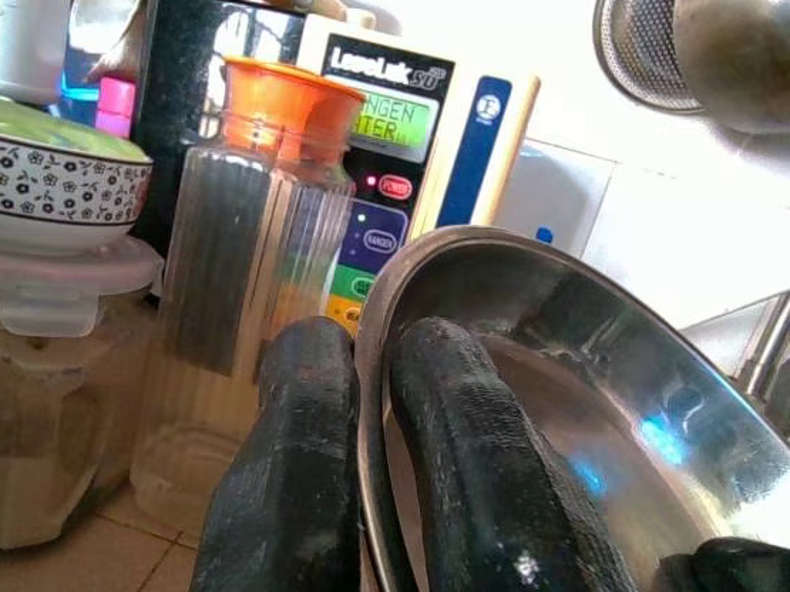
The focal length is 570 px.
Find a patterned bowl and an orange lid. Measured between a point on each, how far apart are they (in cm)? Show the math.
Patterned bowl: at (19, 194), depth: about 22.6 cm
Orange lid: at (308, 110), depth: about 26.2 cm
Difference across the image: about 12.3 cm
Depth difference = 26.2 - 22.6 = 3.6 cm
Total distance = sqrt(difference across the image^2 + depth difference^2) = sqrt(12.3^2 + 3.6^2) = 12.8 cm
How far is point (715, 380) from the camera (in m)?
0.194
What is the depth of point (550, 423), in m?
0.190
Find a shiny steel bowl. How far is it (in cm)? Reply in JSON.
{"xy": [681, 466], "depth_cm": 19.6}
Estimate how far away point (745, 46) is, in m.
0.355
